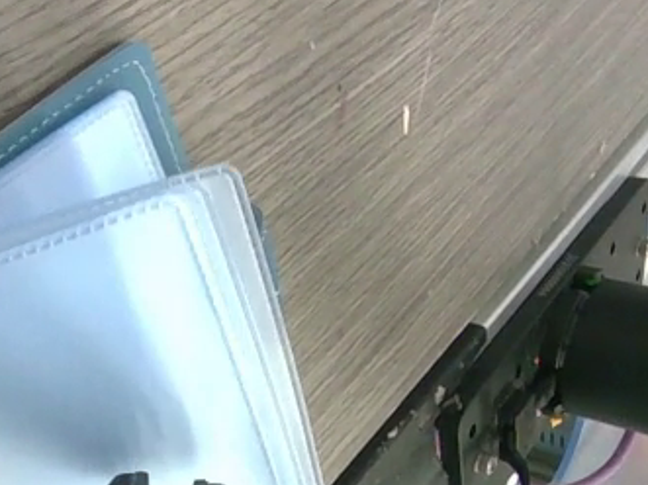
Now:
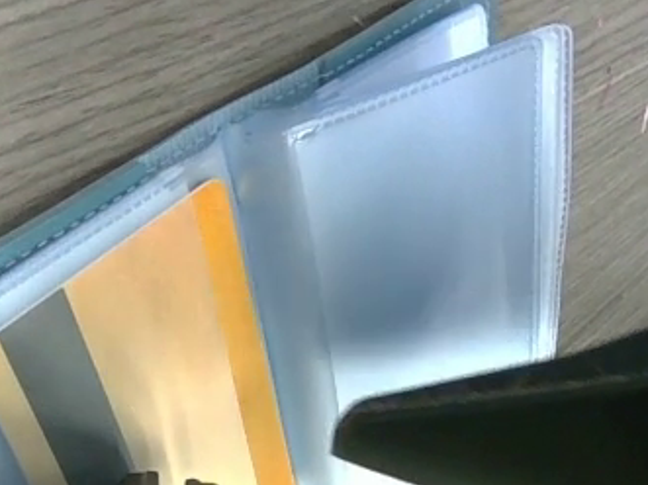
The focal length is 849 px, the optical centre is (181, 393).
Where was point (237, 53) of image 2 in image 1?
out of view
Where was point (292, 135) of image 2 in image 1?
out of view
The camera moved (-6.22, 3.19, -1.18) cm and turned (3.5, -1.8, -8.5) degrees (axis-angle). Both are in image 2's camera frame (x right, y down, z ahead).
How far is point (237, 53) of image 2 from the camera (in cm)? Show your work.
Same point in image 1: out of view, so can't triangulate
Estimated depth: about 14.6 cm
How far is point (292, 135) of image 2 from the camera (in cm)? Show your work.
Same point in image 1: out of view, so can't triangulate
Estimated depth: about 14.4 cm
